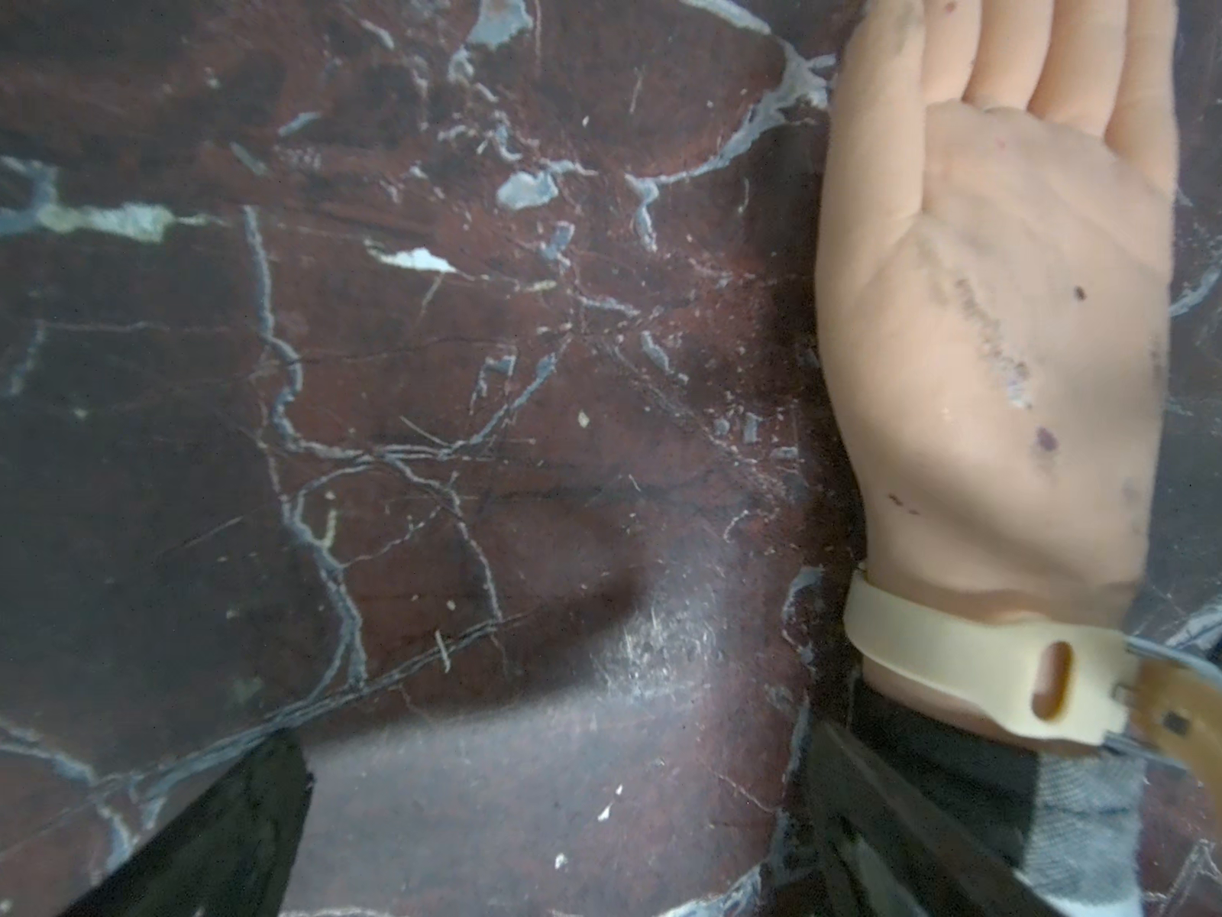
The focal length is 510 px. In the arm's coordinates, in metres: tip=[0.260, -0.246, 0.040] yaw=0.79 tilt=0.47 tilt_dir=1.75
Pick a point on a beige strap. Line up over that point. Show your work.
Beige strap: pixel (1129, 695)
Where the gripper would land: (521, 675)
Error right in the picture ≈ 0.105 m
Error up in the picture ≈ 0.008 m (measured in the arm's xy plane; from this camera angle, the point appears below the landing spot)
Picture right, in the arm's axes = (cos(yaw), sin(yaw)) = (cos(0.79), sin(0.79)) = (0.704, 0.710)
Picture up, in the arm's axes = (-sin(yaw), cos(yaw)) = (-0.710, 0.704)
Move = error right × picture right + error up × picture up = 0.105 × (0.704, 0.710) + 0.008 × (-0.710, 0.704) = (0.068, 0.080) m
New position = tip + move = (0.260, -0.246) + (0.068, 0.080) = (0.328, -0.166) m
Distance to move = √(0.068² + 0.080²) = 0.105 m
Already lined up (within 0.02 m)? 0.105 ≥ 0.02, so no
